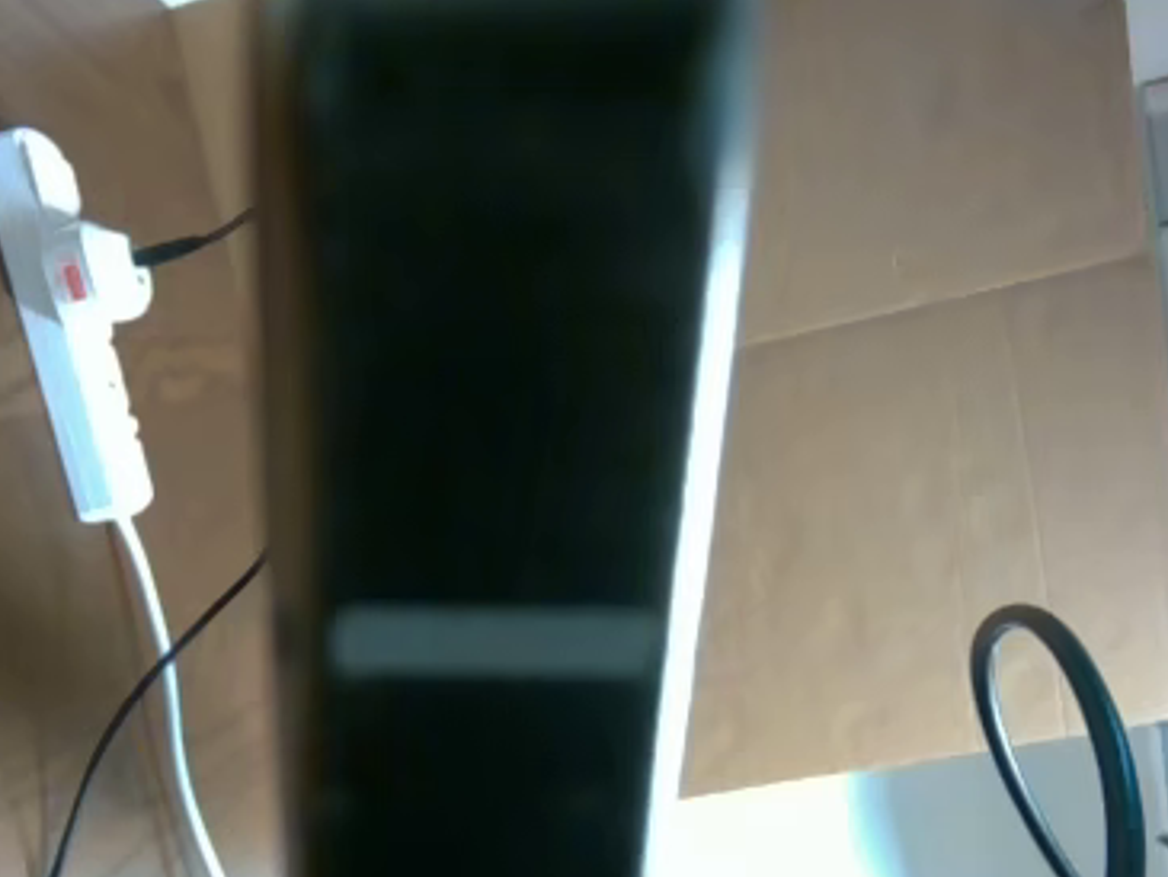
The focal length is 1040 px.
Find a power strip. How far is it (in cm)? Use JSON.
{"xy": [78, 283], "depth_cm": 52.3}
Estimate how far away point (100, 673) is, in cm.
54.8
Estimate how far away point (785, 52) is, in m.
0.863
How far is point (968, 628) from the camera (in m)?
0.918
